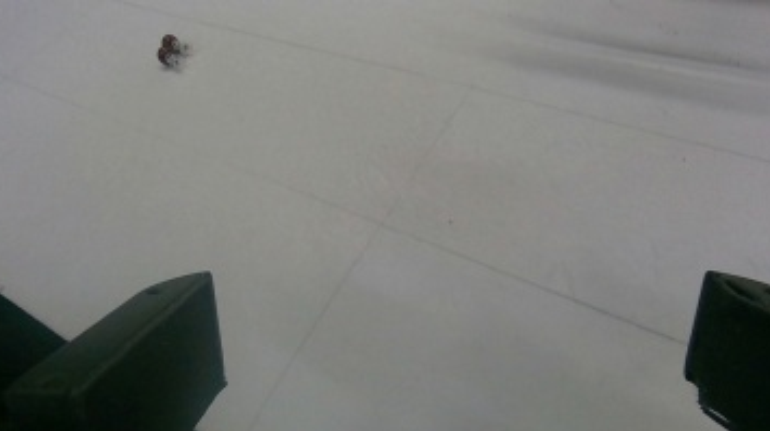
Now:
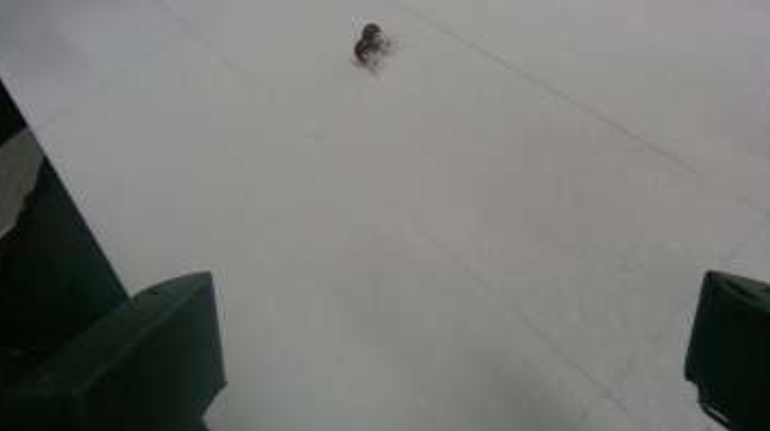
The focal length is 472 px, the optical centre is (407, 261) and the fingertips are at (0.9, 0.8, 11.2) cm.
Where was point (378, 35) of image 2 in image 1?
[175, 43]
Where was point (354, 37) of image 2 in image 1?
[155, 48]
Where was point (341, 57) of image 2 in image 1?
[149, 66]
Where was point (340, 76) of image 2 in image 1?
[152, 80]
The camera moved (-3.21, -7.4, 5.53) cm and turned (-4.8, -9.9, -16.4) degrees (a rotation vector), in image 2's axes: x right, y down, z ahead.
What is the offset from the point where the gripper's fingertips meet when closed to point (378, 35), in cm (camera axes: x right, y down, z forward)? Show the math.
Match in image 1: (175, 43)
Lens distortion: small
Without the rotation = (175, 43) rotated by (4.8, 9.9, 16.4) degrees = (334, -38)
Parallax in y = -38 - 35 = -73 px
Pixels from centre = -38 - 261 = -299 px
Depth = (focal length × move down - pixels from centre × move ahead) / parallax = (472 × (-7.4) - (-299) × 5.53) / (-73) = (-3492.8 - (-1653.47)) / (-73) = -1839.33 / (-73) = 25.2 cm
Right of the camera = (x - centre x) × depth / focal length = (378 - 407) × 25.2 / 472 = -1.5 cm
Down from the camera = (y - centre y) × depth / focal length = (35 - 261) × 25.2 / 472 = -12.1 cm
From the fingertips = (right, down, depth) - fingertips = (-1.5, -12.1, 25.2) - (0.9, 0.8, 11.2) = (-2.4, -12.9, 14.0) cm
Between the fingers? no
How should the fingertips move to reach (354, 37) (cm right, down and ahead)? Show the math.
Match in image 1: (155, 48)
Lens distortion: small
Without the rotation = (155, 48) rotated by (4.8, 9.9, 16.4) degrees = (314, -37)
Parallax in y = -37 - 37 = -74 px
Pixels from centre = -37 - 261 = -298 px
Depth = (focal length × move down - pixels from centre × move ahead) / parallax = (472 × (-7.4) - (-298) × 5.53) / (-74) = (-3492.8 - (-1647.94)) / (-74) = -1844.86 / (-74) = 24.9 cm
Right of the camera = (x - centre x) × depth / focal length = (354 - 407) × 24.9 / 472 = -2.8 cm
Down from the camera = (y - centre y) × depth / focal length = (37 - 261) × 24.9 / 472 = -11.8 cm
From the fingertips = (right, down, depth) - fingertips = (-2.8, -11.8, 24.9) - (0.9, 0.8, 11.2) = (-3.7, -12.6, 13.7) cm
Between the fingers? no
